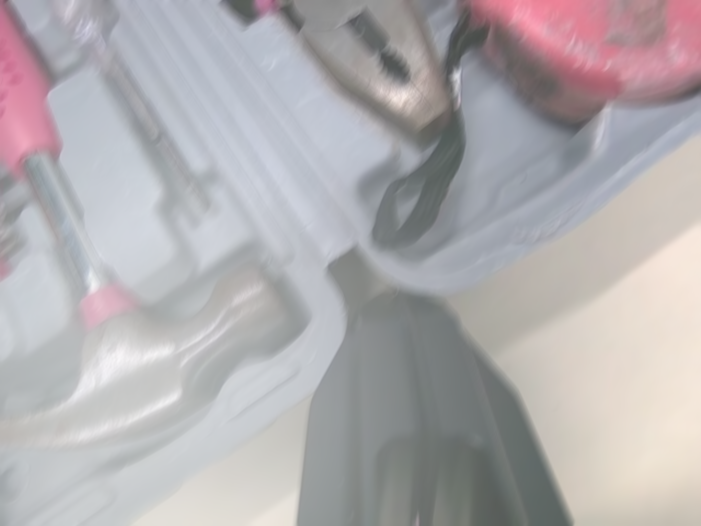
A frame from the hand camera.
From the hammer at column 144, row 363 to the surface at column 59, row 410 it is 0.8 in.
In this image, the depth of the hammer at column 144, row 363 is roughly 3.6 in.
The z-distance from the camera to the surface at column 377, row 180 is 3.8 in.
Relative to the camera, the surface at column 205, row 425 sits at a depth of 3.4 in.
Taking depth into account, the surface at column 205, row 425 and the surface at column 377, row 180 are 2.5 in apart.
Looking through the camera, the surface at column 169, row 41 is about 4.5 in away.
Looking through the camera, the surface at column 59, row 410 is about 3.5 in away.
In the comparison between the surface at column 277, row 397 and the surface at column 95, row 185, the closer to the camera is the surface at column 277, row 397.
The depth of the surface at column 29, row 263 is 4.1 in.
